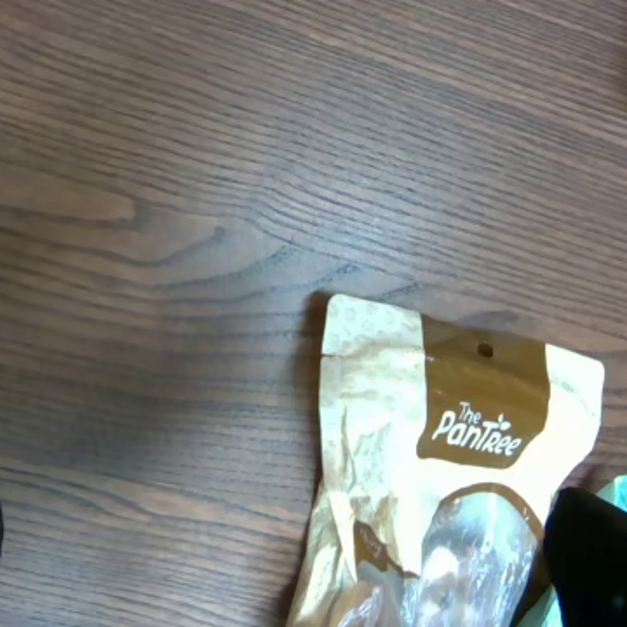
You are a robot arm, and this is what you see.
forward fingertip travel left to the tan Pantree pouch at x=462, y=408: 123 millimeters
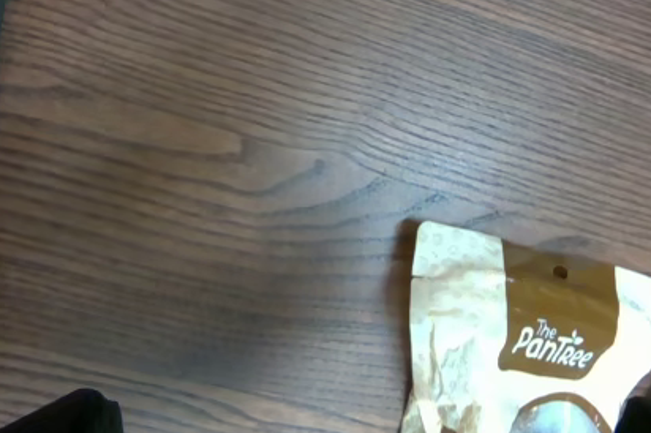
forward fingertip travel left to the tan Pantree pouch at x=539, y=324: 123 millimeters
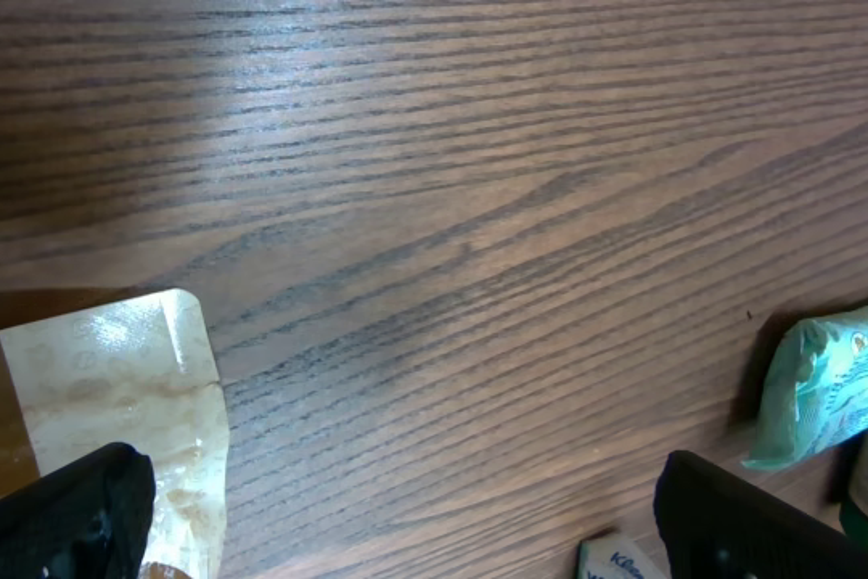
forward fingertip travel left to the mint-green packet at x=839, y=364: 118 millimeters
